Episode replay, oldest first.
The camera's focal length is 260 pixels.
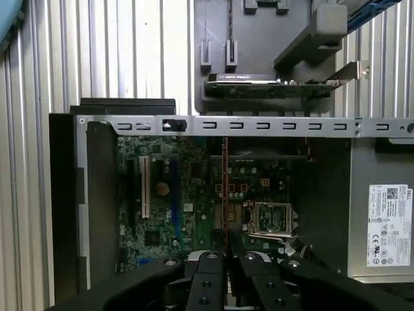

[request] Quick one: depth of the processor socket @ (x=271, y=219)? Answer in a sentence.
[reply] The scene depth at the processor socket @ (x=271, y=219) is 14.9 inches.
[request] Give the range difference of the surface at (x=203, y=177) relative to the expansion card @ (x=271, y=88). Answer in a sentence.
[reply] Taking the expansion card @ (x=271, y=88) as the reference, the surface at (x=203, y=177) is farther away by 2.3 inches.
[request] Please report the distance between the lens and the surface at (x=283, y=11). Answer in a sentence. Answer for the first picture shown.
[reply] The surface at (x=283, y=11) is at a depth of 14.3 inches.
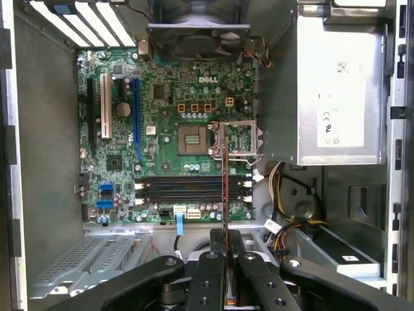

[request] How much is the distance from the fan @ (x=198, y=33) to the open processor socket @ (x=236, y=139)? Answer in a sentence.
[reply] As the crow flies, the fan @ (x=198, y=33) to the open processor socket @ (x=236, y=139) is 6.5 inches.
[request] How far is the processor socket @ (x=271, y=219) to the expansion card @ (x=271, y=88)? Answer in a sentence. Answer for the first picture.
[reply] The distance separating the processor socket @ (x=271, y=219) and the expansion card @ (x=271, y=88) is roughly 7.5 inches.
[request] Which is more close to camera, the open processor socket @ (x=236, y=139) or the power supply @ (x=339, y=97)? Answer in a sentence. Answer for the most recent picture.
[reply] Of the two, the open processor socket @ (x=236, y=139) and the power supply @ (x=339, y=97), the one nearest the camera is the power supply.
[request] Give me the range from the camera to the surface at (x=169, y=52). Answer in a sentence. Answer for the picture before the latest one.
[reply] The surface at (x=169, y=52) has a depth from the camera of 14.5 inches.
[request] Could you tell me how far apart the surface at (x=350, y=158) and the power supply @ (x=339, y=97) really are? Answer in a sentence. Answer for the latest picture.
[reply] The power supply @ (x=339, y=97) lies at a distance from the surface at (x=350, y=158) of about 2.2 inches.
